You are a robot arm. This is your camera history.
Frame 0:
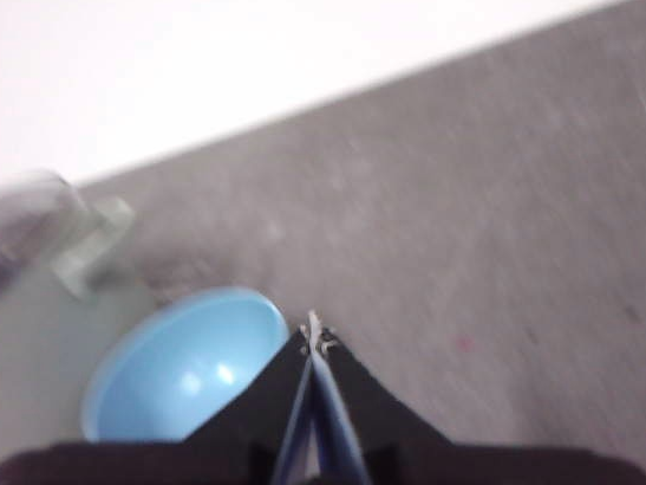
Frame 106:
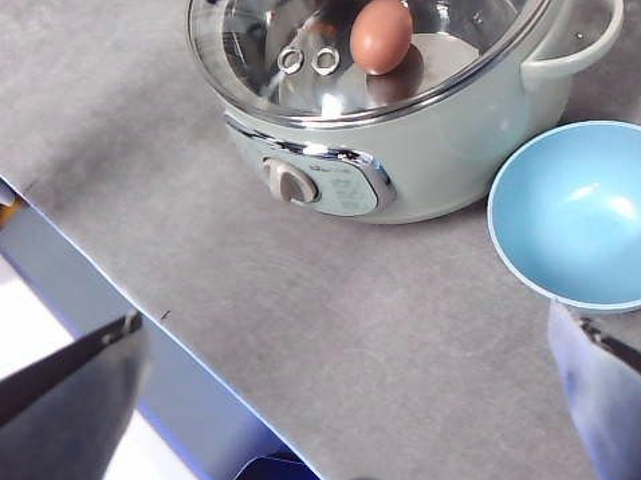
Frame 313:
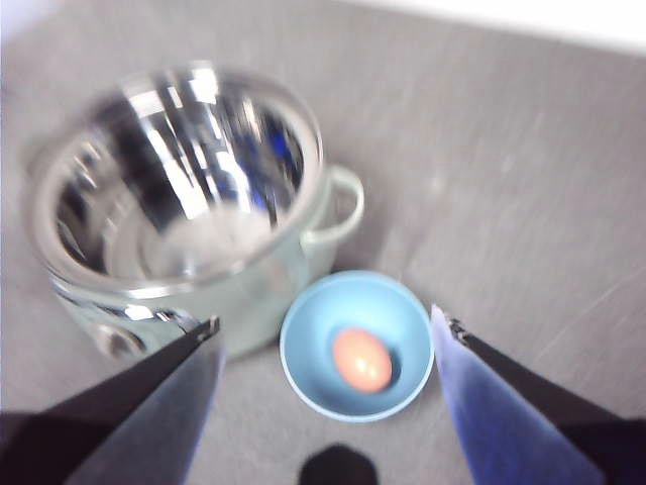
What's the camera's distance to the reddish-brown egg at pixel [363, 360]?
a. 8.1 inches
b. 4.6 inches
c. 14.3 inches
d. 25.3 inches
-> c
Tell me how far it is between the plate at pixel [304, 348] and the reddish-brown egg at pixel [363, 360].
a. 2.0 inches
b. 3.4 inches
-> a
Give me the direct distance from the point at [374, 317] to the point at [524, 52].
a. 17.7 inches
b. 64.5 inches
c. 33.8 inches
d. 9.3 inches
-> a
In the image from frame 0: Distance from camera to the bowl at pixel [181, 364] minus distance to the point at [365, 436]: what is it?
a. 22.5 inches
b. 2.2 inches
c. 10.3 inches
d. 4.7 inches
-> c
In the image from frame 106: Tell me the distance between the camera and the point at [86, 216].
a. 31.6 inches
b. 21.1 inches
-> b
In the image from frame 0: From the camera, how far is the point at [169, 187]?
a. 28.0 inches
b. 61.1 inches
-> a
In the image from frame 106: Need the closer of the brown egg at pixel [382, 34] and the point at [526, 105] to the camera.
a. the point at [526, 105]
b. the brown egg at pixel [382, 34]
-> a
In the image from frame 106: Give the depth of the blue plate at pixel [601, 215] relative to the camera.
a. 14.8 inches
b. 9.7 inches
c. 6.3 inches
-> a
